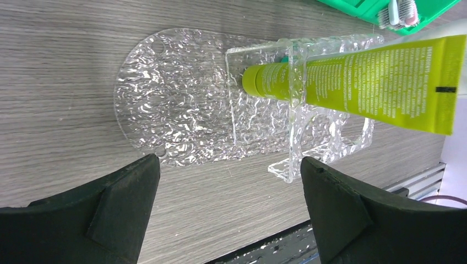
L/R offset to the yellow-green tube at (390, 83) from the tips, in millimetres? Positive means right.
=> 84
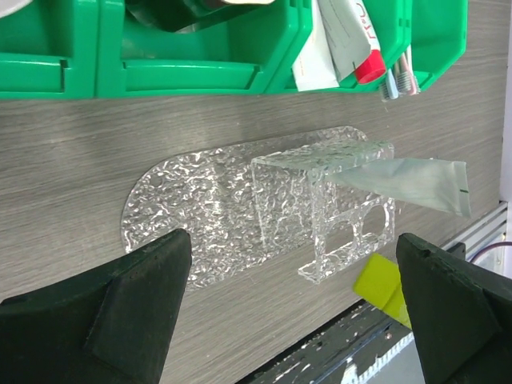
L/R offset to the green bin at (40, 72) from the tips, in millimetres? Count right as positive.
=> -132
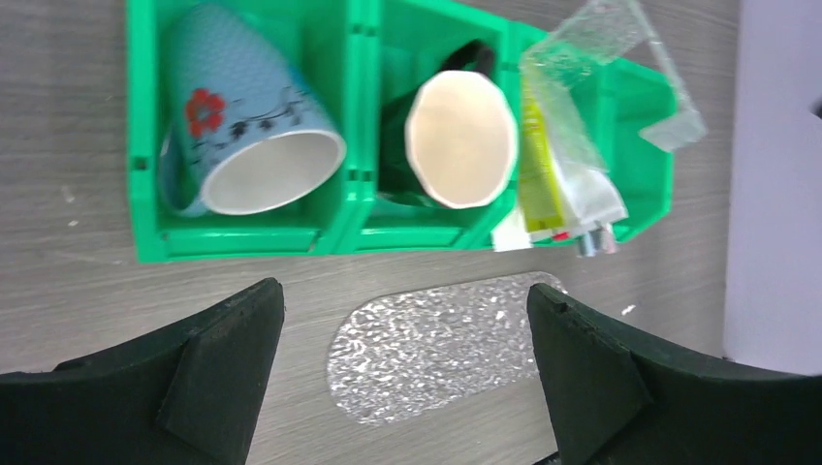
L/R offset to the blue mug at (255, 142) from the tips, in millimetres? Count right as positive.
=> -71
